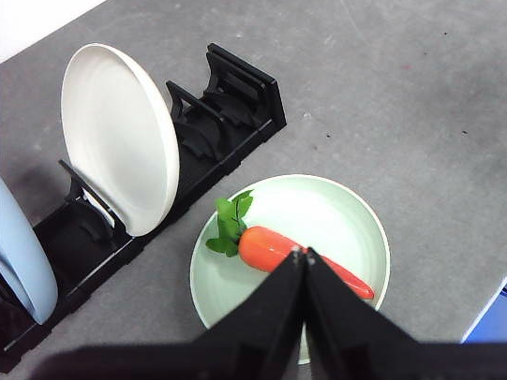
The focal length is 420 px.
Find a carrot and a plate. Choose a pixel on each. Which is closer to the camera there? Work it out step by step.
Carrot: at (261, 247), depth ≈ 42.6 cm
Plate: at (118, 125), depth ≈ 47.4 cm
Depths: 42.6 < 47.4
Answer: carrot
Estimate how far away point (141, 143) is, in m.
0.459
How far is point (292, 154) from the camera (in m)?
0.528
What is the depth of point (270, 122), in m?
0.534
